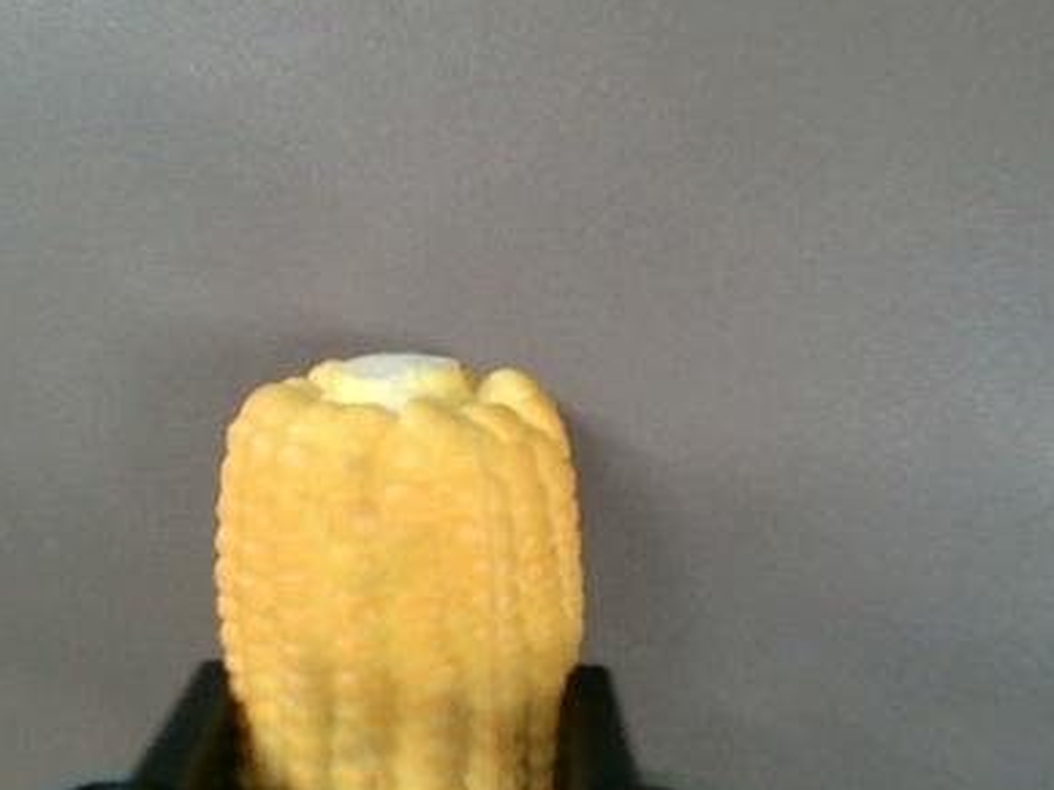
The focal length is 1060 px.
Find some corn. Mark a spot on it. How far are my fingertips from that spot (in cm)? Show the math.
Where the fingertips would meet: at (410, 723), depth ~ 16.4 cm
Corn: at (397, 487), depth ~ 13.4 cm
Ahead = object depth - fingertip depth = 13.4 - 16.4 = -3.0 cm
Right of the fingertips ~ 0.0 cm
Down from the fingertips ~ -4.1 cm
Straight-line distance = sqrt(ahead**2 + right**2 + down**2) = sqrt((-3.0)**2 + 0.0**2 + (-4.1)**2) = 5.1 cm
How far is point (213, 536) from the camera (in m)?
0.18
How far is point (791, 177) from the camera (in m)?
0.17
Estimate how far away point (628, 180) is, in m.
0.17
